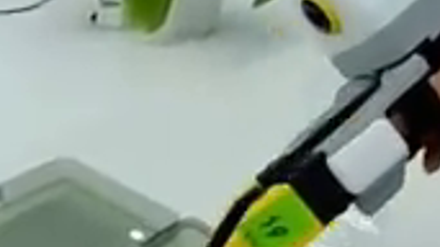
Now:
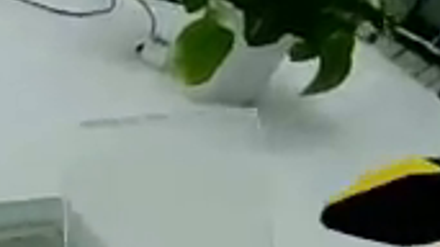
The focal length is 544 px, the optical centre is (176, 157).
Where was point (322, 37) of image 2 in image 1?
out of view
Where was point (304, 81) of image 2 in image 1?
out of view
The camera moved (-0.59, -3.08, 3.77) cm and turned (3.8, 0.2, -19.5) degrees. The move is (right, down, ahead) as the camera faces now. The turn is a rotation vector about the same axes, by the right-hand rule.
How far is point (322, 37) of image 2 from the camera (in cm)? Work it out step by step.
In image 1: out of view, so can't triangulate
Estimated depth ≈ 65.2 cm
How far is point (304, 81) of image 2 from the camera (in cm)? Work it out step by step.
In image 1: out of view, so can't triangulate
Estimated depth ≈ 103.3 cm
